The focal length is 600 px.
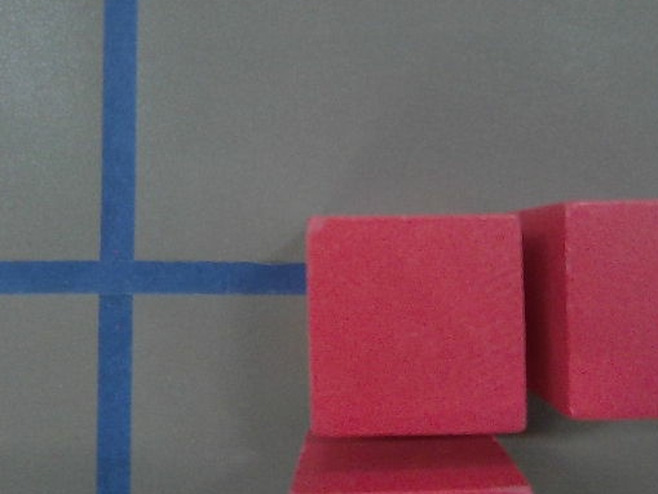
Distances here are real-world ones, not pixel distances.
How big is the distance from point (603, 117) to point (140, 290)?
0.154 metres

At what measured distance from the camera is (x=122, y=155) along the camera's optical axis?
186 mm

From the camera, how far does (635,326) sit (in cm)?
13.4

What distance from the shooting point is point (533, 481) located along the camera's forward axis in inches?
7.39

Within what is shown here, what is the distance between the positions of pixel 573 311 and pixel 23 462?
0.165 m

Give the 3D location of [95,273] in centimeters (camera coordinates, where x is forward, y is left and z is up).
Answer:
(18.7, 7.1, -0.8)

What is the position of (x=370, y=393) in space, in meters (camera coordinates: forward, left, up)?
(0.135, -0.009, -0.033)

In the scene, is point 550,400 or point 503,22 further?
point 503,22

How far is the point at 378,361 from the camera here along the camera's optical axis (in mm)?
135

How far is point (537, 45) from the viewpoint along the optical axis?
185mm

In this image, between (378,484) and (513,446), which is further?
(513,446)

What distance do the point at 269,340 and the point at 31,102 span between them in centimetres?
10.2

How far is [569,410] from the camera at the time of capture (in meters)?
0.136

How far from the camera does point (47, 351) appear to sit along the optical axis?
7.37 inches

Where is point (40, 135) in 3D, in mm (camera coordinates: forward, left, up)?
(186, 87, 34)

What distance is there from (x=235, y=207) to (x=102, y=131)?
0.046 metres

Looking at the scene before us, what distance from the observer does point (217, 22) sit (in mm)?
185

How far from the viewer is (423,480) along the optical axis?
0.128m

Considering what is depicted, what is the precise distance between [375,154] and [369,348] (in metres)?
0.072

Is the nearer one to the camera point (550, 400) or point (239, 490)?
point (550, 400)

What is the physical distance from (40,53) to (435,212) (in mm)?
130
